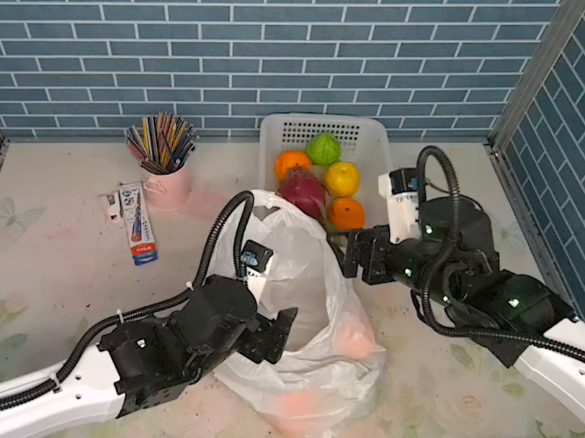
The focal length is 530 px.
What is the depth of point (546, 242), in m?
1.11
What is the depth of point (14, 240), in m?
1.07
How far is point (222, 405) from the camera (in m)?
0.85
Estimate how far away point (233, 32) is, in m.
1.05
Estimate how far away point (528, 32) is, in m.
1.05
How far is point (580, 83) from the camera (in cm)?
100.2
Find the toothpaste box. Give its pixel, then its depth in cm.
(137, 217), 107.9 cm
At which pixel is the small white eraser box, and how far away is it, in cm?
(111, 208), 108.0 cm
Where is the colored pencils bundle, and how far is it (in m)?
(161, 143), 1.055 m
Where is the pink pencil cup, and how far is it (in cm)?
(168, 191), 105.0 cm
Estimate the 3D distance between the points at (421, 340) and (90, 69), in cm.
83.7
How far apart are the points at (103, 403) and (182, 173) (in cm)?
58.7
